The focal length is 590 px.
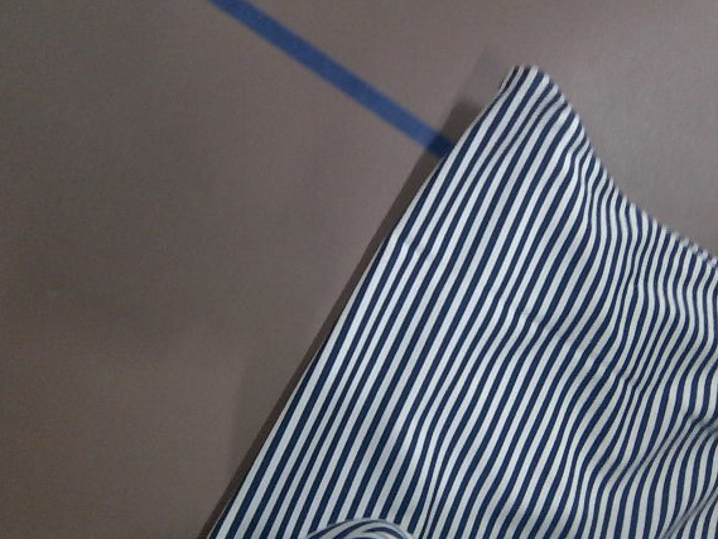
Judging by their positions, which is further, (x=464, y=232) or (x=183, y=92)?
(x=464, y=232)

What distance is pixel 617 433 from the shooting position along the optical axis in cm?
28.1

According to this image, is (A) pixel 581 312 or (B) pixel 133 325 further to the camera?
(A) pixel 581 312

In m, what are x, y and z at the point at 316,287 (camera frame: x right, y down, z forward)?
(-0.018, 0.008, 0.251)

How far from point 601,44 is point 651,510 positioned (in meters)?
0.23

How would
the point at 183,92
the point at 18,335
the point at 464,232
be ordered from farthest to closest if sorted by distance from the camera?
the point at 464,232
the point at 183,92
the point at 18,335

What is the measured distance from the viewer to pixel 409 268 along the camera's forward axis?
0.855 feet

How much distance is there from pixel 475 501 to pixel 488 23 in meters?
0.22

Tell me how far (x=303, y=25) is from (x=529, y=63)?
0.361 feet

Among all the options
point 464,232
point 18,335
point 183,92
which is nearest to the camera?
point 18,335

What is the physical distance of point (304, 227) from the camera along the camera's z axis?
0.826ft

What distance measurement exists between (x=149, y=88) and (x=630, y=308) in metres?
0.24

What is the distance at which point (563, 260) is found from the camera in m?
0.28

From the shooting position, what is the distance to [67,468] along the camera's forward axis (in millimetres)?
221

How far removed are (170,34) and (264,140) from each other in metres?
0.06

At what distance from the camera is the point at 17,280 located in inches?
8.81

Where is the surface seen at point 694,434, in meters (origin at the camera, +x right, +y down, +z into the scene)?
(0.167, 0.082, 0.290)

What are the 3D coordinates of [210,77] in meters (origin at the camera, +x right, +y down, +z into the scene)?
(-0.062, -0.080, 0.247)

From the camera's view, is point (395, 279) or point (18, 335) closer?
point (18, 335)

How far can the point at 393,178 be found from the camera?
0.26m

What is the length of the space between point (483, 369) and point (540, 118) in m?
0.12

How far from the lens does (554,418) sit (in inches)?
10.80

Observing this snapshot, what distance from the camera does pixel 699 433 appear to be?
0.952 feet
